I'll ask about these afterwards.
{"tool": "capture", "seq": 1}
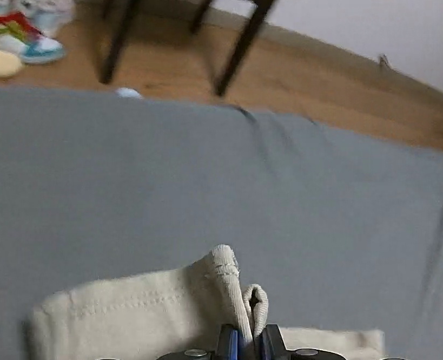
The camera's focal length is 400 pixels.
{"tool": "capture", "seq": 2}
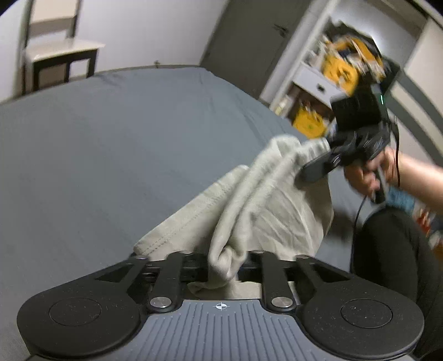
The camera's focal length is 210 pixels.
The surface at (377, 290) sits 5.4 cm from the camera.
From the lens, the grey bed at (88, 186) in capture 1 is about 29.8 cm away.
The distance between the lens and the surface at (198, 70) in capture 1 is 133.4 cm.
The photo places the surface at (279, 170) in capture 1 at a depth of 40.1 cm.
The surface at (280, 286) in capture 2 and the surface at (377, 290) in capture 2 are 4.1 cm apart.
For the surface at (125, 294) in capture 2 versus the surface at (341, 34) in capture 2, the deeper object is the surface at (341, 34) in capture 2.
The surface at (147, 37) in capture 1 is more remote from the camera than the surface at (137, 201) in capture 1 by 103.5 cm.
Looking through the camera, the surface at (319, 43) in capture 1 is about 180.1 cm away.
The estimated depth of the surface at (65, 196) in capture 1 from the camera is 28.4 cm.
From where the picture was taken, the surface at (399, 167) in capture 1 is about 51.3 cm away.
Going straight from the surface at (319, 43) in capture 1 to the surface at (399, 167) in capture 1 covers 144.9 cm.
